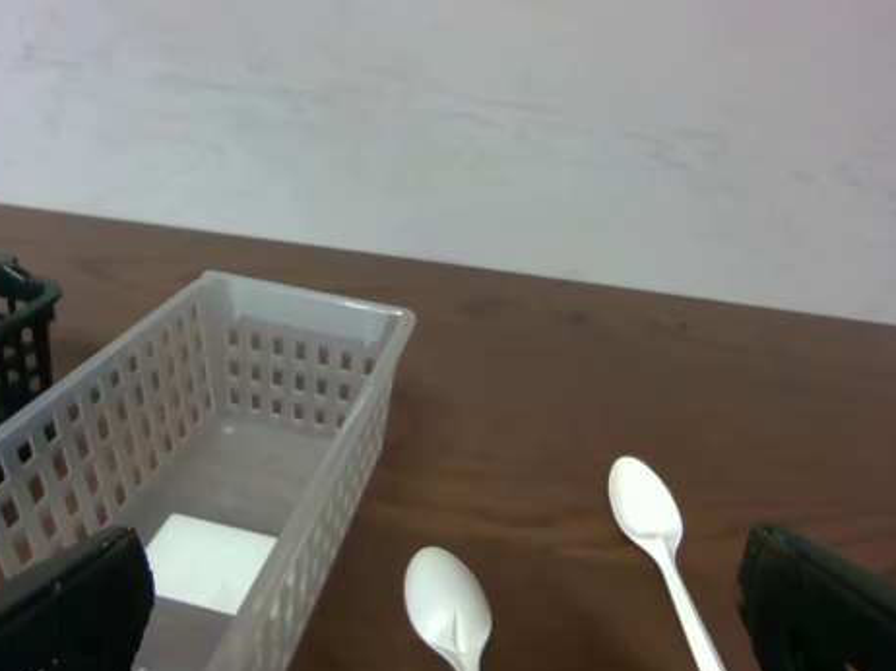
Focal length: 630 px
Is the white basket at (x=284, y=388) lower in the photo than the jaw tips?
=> No.
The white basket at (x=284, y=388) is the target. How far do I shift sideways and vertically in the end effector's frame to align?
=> Move 3 in left and 4 in down.
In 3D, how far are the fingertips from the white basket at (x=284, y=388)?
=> The gap is 11 in.
